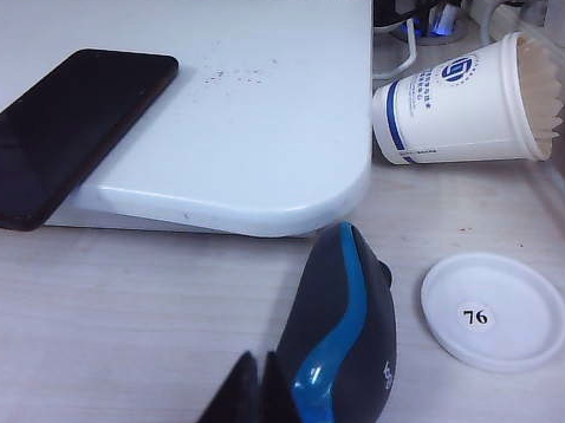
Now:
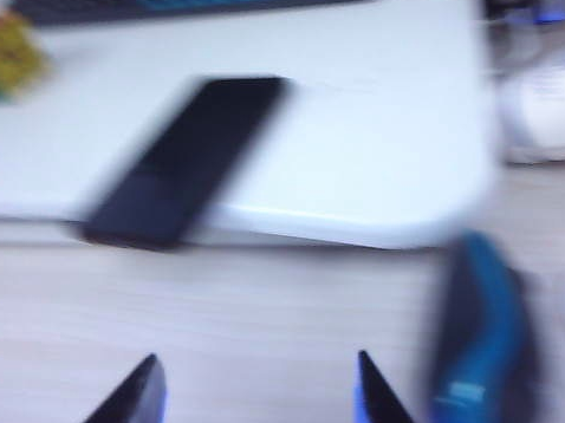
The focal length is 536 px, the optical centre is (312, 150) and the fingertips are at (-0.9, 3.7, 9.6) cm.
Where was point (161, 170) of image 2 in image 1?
[19, 143]
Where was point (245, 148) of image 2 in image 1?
[119, 127]
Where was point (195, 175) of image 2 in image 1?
[58, 150]
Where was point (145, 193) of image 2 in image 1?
out of view
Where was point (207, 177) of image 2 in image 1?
[72, 154]
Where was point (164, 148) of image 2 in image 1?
[22, 119]
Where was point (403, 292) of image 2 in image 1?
[266, 280]
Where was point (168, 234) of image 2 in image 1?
[22, 212]
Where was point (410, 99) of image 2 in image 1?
[296, 94]
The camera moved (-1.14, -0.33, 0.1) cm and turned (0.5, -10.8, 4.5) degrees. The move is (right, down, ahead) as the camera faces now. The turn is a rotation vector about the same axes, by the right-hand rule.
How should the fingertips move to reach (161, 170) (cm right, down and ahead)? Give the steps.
Match in image 1: (19, 143)
Lens distortion: small, but the shift is too small to rely on once the turn is undone
Depth: about 31.3 cm
Right of the camera = (x - centre x) * depth / focal length = (161 - 312) * 31.3 / 536 = -8.8 cm
Down from the camera = (y - centre y) * depth / focal length = (170 - 150) * 31.3 / 536 = 1.2 cm
Offset = (right, down, depth) - fingertips = (-8.8, 1.2, 31.3) - (-0.9, 3.7, 9.6) = (-7.9, -2.5, 21.7) cm
Between the fingers? no
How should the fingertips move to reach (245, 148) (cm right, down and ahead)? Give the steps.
Match in image 1: (119, 127)
Lens distortion: small
Without the rotation = (119, 127) rotated by (-0.5, 10.8, -4.5) degrees = (226, 143)
Parallax in x = 226 - 245 = -19 px
Pixels from centre = 226 - 312 = -86 px
Depth = (focal length * move right - pixels from centre * move ahead) / parallax = (536 * (-1.14) - (-86) * 0.1) / (-19) = (-611.04 - (-8.6)) / (-19) = -602.44 / (-19) = 31.7 cm
Right of the camera = (x - centre x) * depth / focal length = (245 - 312) * 31.7 / 536 = -4.0 cm
Down from the camera = (y - centre y) * depth / focal length = (148 - 150) * 31.7 / 536 = -0.1 cm
Offset = (right, down, depth) - fingertips = (-4.0, -0.1, 31.7) - (-0.9, 3.7, 9.6) = (-3.1, -3.8, 22.1) cm
Between the fingers? no
